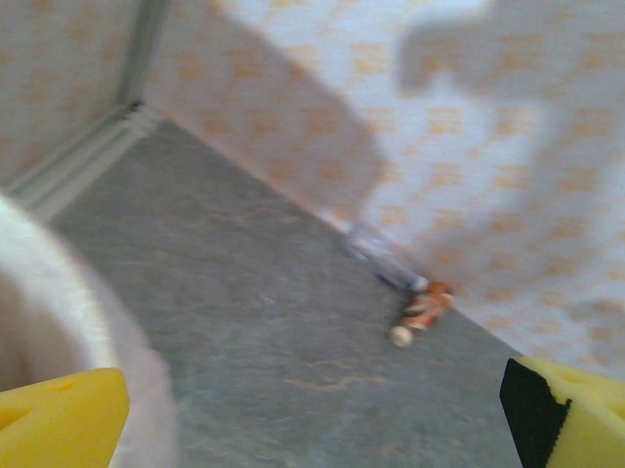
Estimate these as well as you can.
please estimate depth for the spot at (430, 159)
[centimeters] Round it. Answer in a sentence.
The camera is separated from the spot at (430, 159) by 61 cm.

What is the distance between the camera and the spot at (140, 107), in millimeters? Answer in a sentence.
The range from the camera to the spot at (140, 107) is 661 mm.

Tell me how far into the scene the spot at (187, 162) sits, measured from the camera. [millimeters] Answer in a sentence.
Relative to the camera, the spot at (187, 162) sits at a depth of 636 mm.

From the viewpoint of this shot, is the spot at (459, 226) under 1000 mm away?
Yes

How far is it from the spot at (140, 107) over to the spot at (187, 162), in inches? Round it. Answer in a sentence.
A straight line from the spot at (140, 107) to the spot at (187, 162) would be 5 in long.

